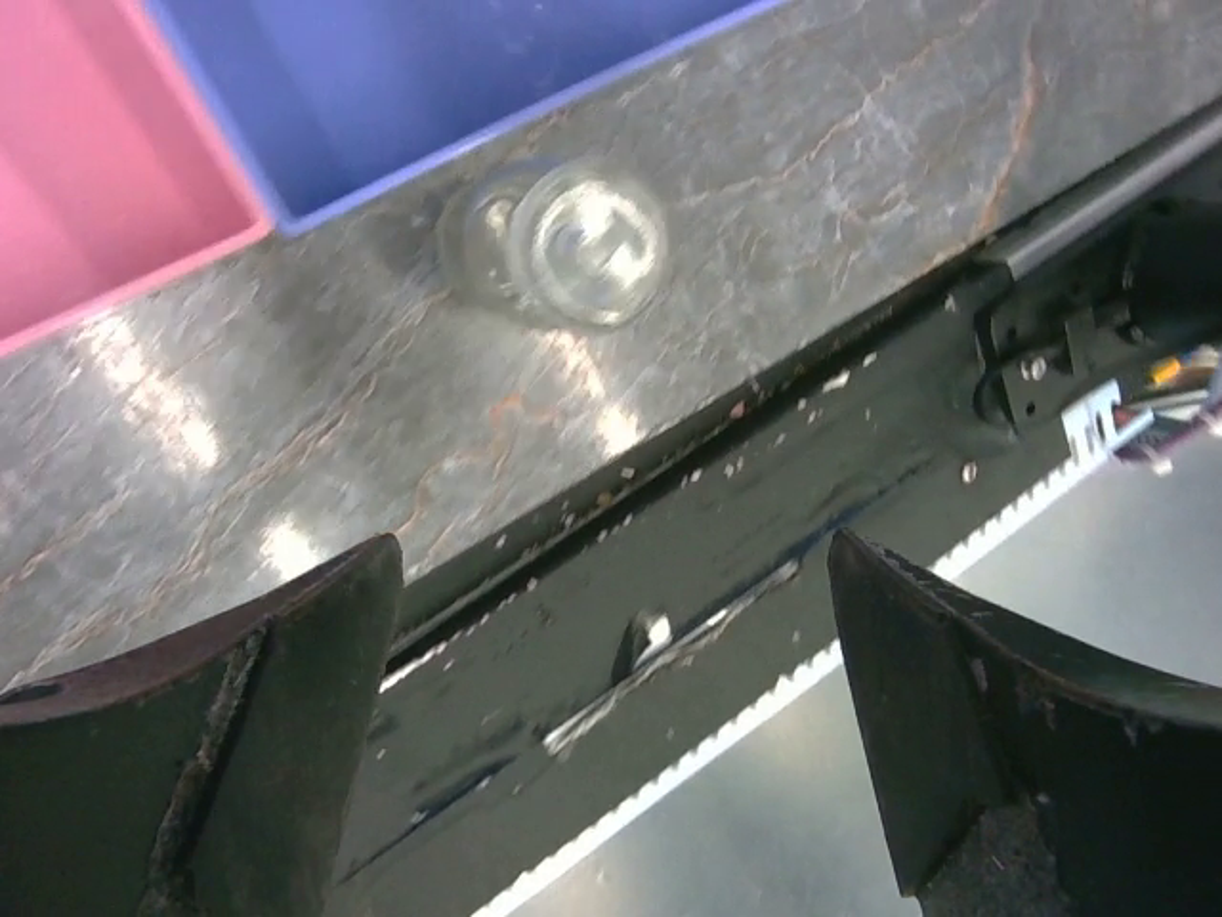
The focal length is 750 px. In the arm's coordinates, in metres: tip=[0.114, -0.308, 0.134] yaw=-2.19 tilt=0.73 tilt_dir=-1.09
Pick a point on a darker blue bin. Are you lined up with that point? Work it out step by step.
Darker blue bin: at (340, 100)
Where the gripper would land if lowered straight down: (483, 434)
Error right in the picture ≈ -0.038 m
Error up in the picture ≈ 0.105 m
Picture right, in the arm's axes = (cos(yaw), sin(yaw)) = (cos(-2.19), sin(-2.19)) = (-0.580, -0.814)
Picture up, in the arm's axes = (-sin(yaw), cos(yaw)) = (0.814, -0.580)
Move = error right · picture right + error up · picture up = -0.038 · (-0.580, -0.814) + 0.105 · (0.814, -0.580) = (0.108, -0.030) m
Goal = tip + move = (0.114, -0.308) + (0.108, -0.030) = (0.222, -0.338) m
Length of the move = √(0.108² + (-0.030)²) = 0.112 m
Lined up (within 0.02 m)? 0.112 ≥ 0.02, so no
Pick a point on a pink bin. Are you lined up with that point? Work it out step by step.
Pink bin: at (125, 191)
Where the gripper would land if lowered straight down: (483, 434)
Error right in the picture ≈ -0.096 m
Error up in the picture ≈ 0.078 m
Picture right, in the arm's axes = (cos(yaw), sin(yaw)) = (cos(-2.19), sin(-2.19)) = (-0.580, -0.814)
Picture up, in the arm's axes = (-sin(yaw), cos(yaw)) = (0.814, -0.580)
Move = error right · picture right + error up · picture up = -0.096 · (-0.580, -0.814) + 0.078 · (0.814, -0.580) = (0.119, 0.033) m
Goal = tip + move = (0.114, -0.308) + (0.119, 0.033) = (0.233, -0.275) m
Length of the move = √(0.119² + 0.033²) = 0.123 m
Lined up (within 0.02 m)? 0.123 ≥ 0.02, so no
